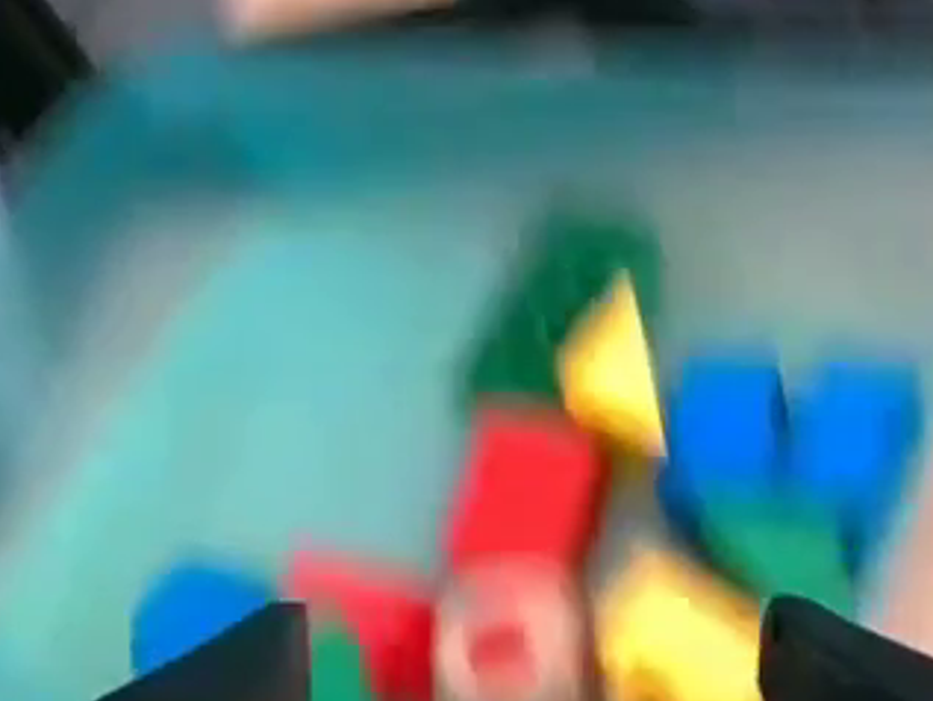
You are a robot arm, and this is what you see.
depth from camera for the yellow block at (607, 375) 20 cm
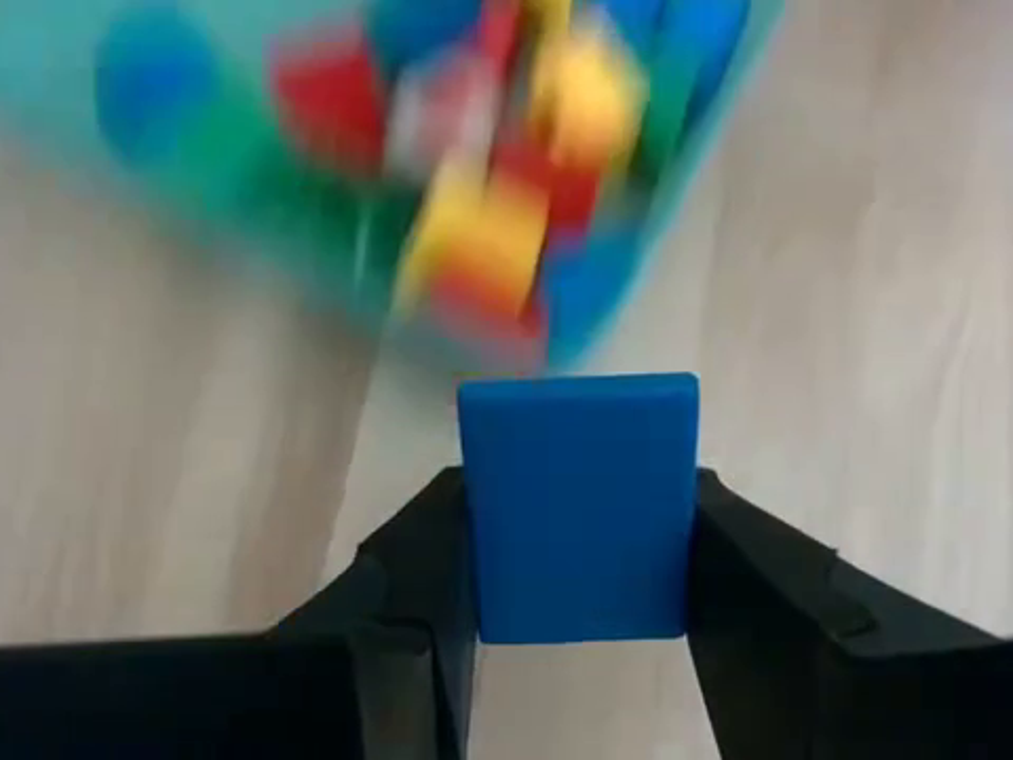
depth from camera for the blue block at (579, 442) 8 cm
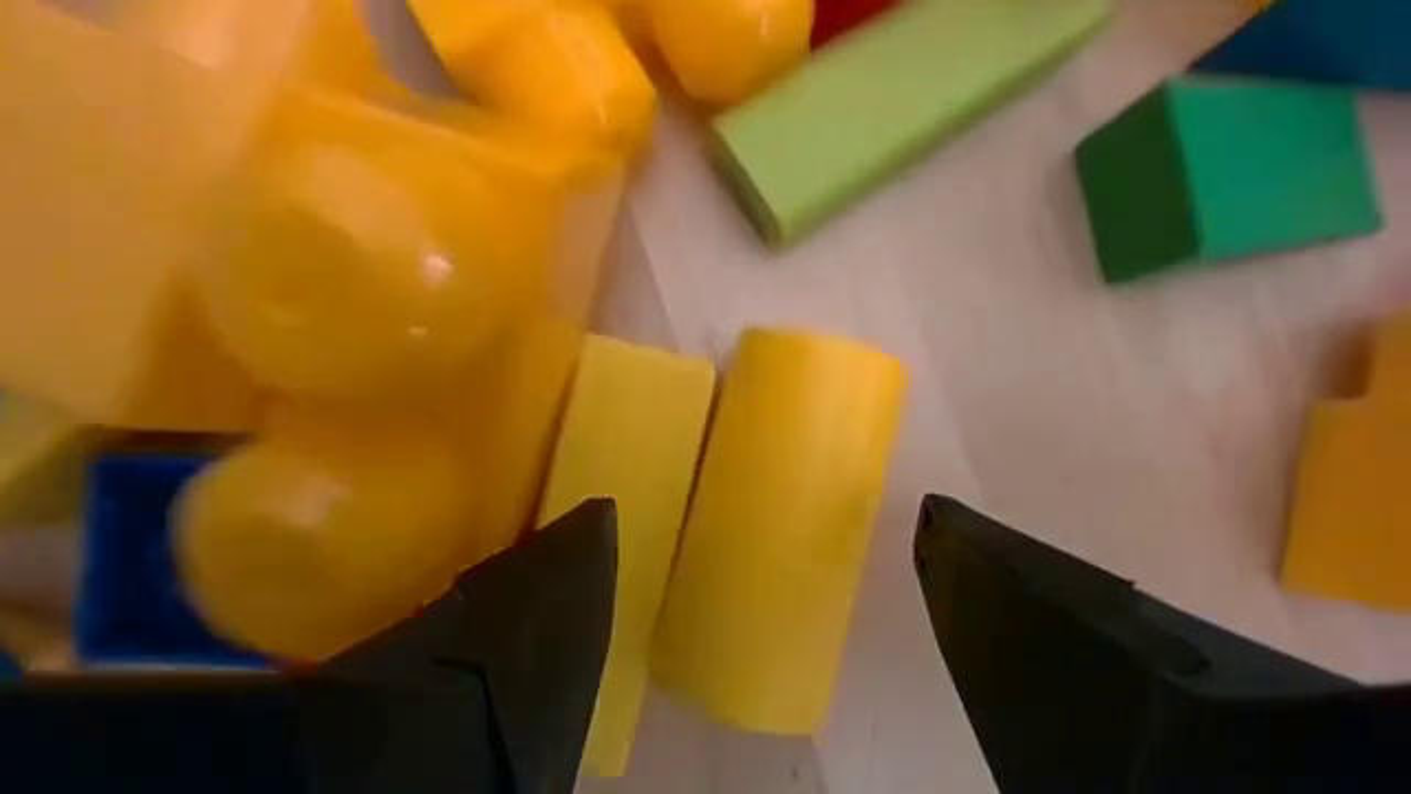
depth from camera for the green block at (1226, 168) 13 cm
